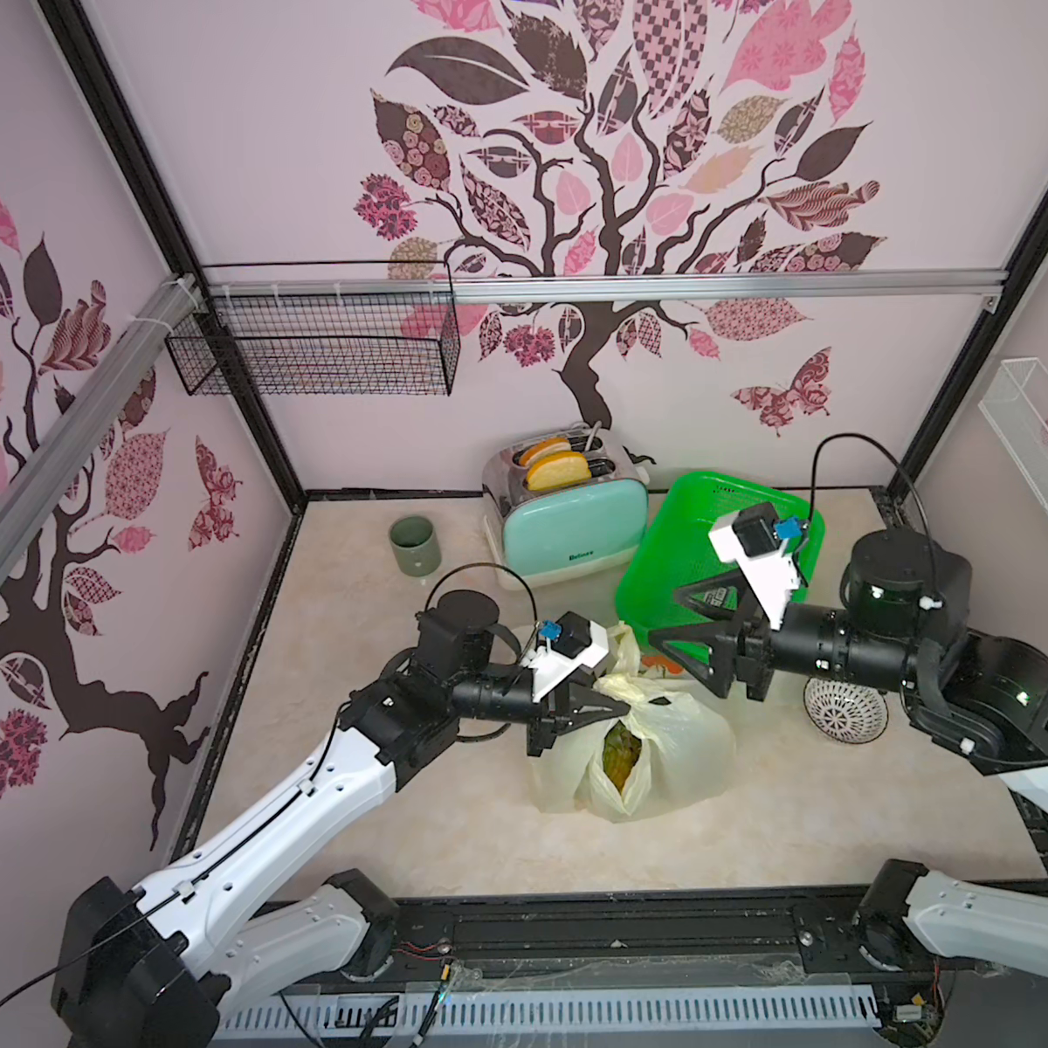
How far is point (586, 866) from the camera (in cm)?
81.1
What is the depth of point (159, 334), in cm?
82.3
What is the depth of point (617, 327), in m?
1.024
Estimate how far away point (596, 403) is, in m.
1.127
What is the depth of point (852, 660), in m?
0.468
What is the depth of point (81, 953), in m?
0.400
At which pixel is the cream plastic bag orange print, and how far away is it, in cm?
(686, 746), 65.5 cm
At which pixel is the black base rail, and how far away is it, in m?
(558, 945), 0.763 m
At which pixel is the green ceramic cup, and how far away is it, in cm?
(414, 541), 106.3 cm
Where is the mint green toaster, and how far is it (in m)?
(536, 537), 0.977 m
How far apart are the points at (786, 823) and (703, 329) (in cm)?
74.8
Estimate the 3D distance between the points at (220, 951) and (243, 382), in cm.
86.2
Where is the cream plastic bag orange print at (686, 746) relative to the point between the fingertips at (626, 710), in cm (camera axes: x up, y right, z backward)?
-3.7, 6.2, 0.0
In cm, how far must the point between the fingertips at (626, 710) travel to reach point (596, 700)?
4.6
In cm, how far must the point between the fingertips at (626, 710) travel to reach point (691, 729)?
6.9
